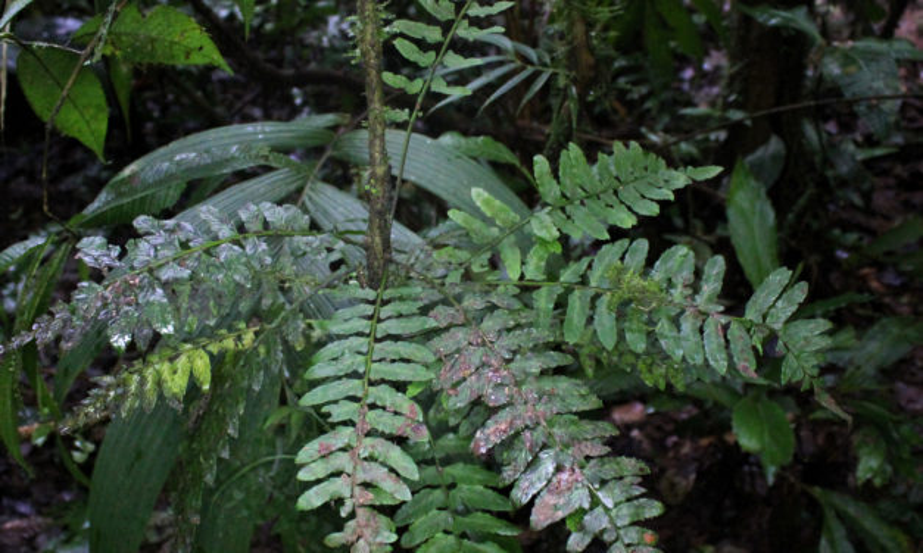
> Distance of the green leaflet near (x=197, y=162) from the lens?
35.8 inches
